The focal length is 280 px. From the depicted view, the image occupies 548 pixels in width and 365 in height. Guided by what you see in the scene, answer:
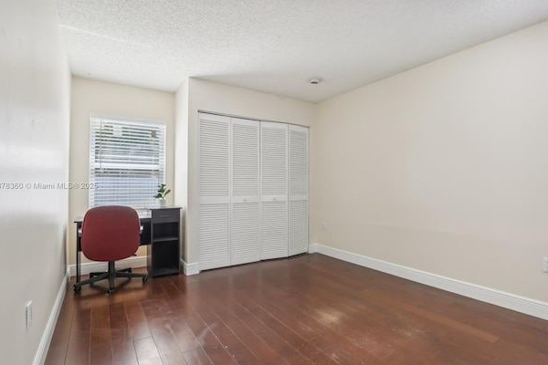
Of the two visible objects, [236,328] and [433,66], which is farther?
[433,66]

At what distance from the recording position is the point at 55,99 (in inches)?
93.5

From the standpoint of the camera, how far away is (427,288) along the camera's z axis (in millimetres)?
3115

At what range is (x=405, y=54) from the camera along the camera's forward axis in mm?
3045

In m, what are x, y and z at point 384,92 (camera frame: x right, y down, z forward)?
(1.44, -1.17, 3.73)

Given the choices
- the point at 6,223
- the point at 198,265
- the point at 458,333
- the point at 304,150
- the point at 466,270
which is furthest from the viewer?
the point at 304,150

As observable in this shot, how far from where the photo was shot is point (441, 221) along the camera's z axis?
313 centimetres

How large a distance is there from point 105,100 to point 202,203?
6.19 feet

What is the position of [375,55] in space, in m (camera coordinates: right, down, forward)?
(1.09, -1.36, 3.07)

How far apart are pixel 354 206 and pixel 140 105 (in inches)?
133

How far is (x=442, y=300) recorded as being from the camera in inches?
110

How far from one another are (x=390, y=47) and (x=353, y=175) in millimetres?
1784

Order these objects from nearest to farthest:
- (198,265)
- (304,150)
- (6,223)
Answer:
(6,223) → (198,265) → (304,150)

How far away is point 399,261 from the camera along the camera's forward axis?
3.54 meters

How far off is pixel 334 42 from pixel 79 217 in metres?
3.62

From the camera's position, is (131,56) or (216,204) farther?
(216,204)

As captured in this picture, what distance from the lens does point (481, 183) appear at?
9.22ft

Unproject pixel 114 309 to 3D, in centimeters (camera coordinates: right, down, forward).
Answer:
(-145, 116, 258)

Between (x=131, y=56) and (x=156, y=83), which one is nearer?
(x=131, y=56)

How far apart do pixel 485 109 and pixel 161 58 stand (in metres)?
3.38

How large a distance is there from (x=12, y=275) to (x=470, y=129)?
370 centimetres

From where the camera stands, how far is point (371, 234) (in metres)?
3.89

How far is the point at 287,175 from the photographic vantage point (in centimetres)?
453
